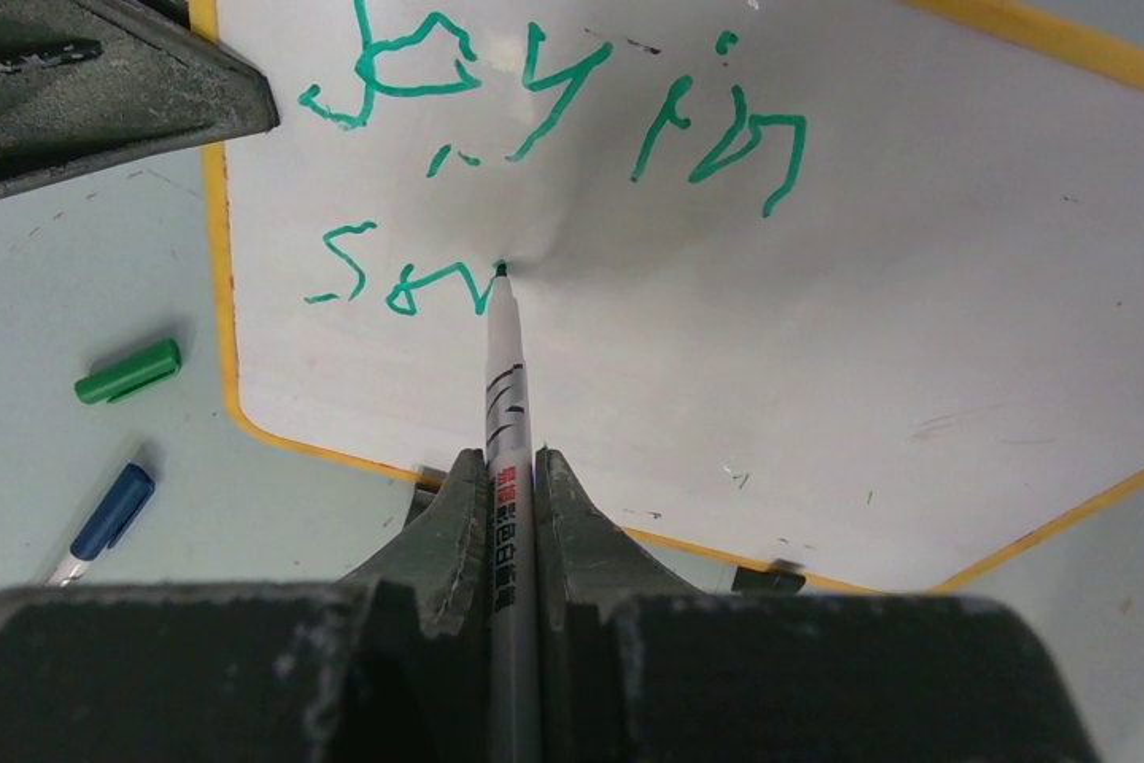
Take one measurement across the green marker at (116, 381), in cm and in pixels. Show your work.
Real span ≈ 4.2 cm
Edge pixels: (80, 399), (179, 352)
Span in the image = √((179 − 80)² + (399 − 352)²) = 110 px
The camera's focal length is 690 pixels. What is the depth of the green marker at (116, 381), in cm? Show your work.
Depth = focal length × real span / span in the image = 690 × 4.2 / 110 = 26.3 cm
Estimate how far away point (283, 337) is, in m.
0.220
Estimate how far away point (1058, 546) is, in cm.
33.1
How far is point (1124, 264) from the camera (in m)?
0.161
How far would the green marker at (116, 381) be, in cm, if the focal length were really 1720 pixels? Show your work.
Depth = focal length × real span / span in the image = 1720 × 4.2 / 110 = 65.7 cm
